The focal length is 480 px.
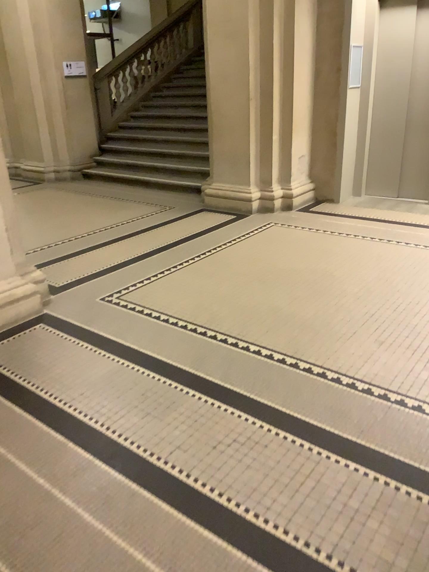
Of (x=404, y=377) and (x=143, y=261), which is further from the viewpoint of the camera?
(x=143, y=261)

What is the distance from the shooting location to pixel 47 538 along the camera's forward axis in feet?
5.45

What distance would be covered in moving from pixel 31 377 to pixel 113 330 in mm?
611

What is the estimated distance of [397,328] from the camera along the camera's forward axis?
9.53 feet

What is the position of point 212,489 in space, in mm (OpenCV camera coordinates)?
(-5, 803, 1822)

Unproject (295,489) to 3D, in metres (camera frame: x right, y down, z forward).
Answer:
(0.31, 0.80, 1.81)

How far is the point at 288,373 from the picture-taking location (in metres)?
2.53

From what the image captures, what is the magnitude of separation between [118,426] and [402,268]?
2.66m

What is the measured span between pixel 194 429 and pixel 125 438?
310mm

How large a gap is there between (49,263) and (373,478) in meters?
3.31

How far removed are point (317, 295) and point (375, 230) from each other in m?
1.81

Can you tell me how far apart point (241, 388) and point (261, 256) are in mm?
1955

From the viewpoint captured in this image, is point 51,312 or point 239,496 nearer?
point 239,496

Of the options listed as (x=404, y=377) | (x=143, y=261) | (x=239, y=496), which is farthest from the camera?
(x=143, y=261)

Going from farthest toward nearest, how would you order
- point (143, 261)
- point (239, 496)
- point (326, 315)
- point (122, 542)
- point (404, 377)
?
point (143, 261)
point (326, 315)
point (404, 377)
point (239, 496)
point (122, 542)

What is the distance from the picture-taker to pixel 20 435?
216 centimetres

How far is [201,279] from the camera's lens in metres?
3.76

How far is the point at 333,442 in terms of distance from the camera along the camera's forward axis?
2.02 m

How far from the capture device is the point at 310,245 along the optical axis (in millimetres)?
4461

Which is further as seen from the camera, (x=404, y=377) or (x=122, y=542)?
(x=404, y=377)

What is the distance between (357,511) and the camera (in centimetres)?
170

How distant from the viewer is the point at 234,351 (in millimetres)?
2764

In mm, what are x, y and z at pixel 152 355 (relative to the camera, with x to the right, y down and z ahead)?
(-357, 438, 2758)
